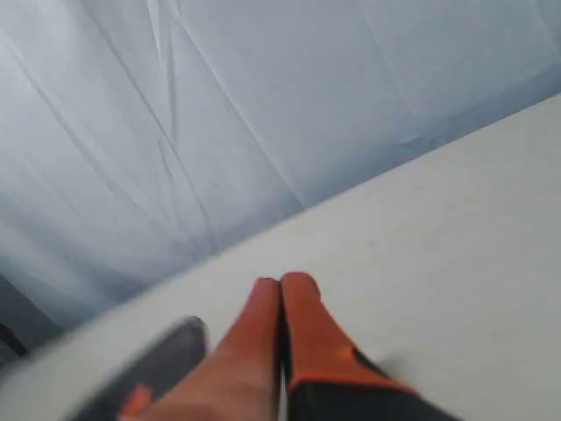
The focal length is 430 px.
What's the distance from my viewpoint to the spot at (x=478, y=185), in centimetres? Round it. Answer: 53
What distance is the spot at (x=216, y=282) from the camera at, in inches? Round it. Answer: 28
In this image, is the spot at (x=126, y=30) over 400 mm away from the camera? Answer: yes
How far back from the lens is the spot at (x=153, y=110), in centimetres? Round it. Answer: 75
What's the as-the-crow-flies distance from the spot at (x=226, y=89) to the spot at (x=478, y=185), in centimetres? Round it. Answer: 41
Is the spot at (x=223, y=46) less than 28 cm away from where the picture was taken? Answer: no
